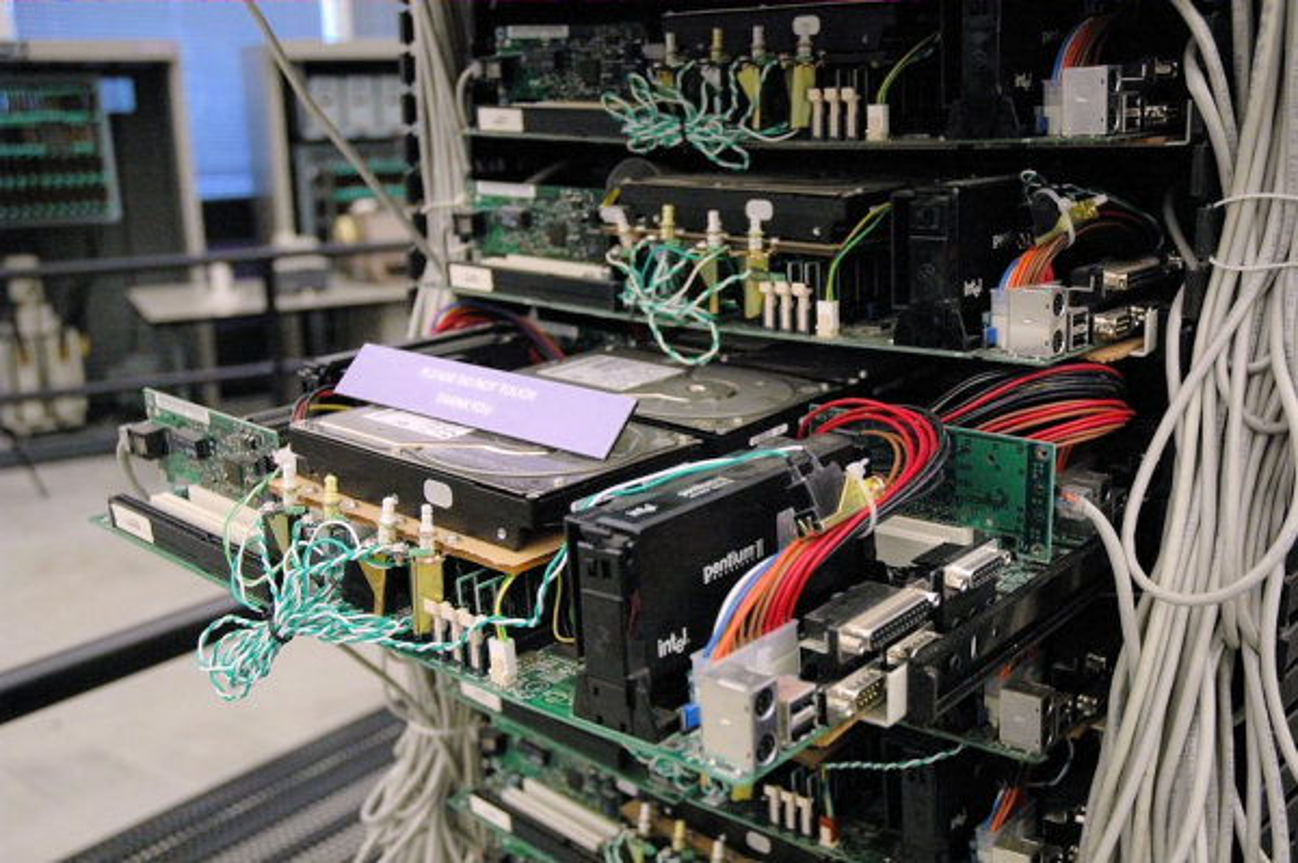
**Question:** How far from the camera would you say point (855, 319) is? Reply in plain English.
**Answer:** I'd estimate 813 millimeters.

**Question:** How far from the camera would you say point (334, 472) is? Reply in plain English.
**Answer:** I'd estimate 787 millimeters.

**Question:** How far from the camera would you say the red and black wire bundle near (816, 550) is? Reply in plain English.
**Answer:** I'd estimate 696 millimeters.

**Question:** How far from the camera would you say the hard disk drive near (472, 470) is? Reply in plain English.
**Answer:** I'd estimate 735 millimeters.

